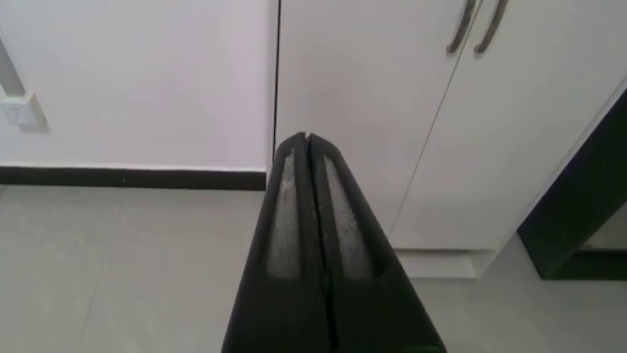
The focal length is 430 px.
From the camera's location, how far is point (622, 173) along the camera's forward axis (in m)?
0.982

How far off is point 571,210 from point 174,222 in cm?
106.6

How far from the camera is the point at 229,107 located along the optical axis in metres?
1.106

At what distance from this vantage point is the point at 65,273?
1097mm

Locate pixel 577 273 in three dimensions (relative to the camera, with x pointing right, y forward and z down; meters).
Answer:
(0.743, 1.285, 0.274)

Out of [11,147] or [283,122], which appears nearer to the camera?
[283,122]

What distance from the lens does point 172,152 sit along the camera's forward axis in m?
1.214

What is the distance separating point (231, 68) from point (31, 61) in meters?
0.486

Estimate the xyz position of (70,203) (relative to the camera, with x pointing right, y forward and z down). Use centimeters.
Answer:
(-74.0, 122.9, 8.1)

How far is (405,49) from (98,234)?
0.992 meters

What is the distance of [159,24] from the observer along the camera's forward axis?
91.8 centimetres

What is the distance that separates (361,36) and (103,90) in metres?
0.731

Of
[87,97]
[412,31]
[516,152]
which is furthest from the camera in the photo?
[87,97]

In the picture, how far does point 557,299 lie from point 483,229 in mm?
397

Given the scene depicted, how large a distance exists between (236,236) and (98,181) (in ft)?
1.554

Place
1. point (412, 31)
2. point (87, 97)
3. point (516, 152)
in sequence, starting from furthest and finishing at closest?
point (87, 97) > point (516, 152) > point (412, 31)

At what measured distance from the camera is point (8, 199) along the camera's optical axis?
1.216m

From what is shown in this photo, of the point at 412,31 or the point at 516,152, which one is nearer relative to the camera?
the point at 412,31

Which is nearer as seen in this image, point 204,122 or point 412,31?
point 412,31

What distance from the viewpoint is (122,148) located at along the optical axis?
118.8cm

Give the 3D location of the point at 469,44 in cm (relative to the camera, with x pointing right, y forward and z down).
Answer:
(23.3, 66.4, -20.0)

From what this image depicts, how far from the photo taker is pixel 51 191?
124.8 centimetres

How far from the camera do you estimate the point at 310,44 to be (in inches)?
24.64
